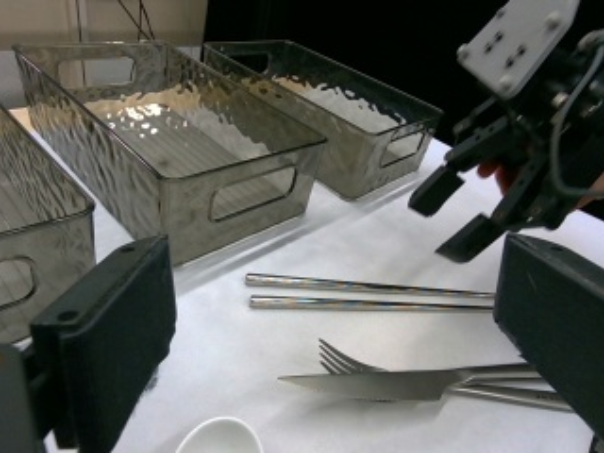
Could you work out the distance between the spoon bowl at x=218, y=435 and point x=253, y=187?
[A] 0.468 m [B] 0.894 m [C] 0.245 m [D] 0.128 m
C
Which one's nearer, point x=465, y=274 or the spoon bowl at x=218, y=435?
[A] point x=465, y=274 [B] the spoon bowl at x=218, y=435
B
Would point x=253, y=187 be farther from the viewpoint than point x=401, y=404?
[A] Yes [B] No
A
If I drew a straight line from point x=514, y=382 to point x=238, y=257, how long would it be?
[A] 0.213 m [B] 0.110 m [C] 0.413 m
A
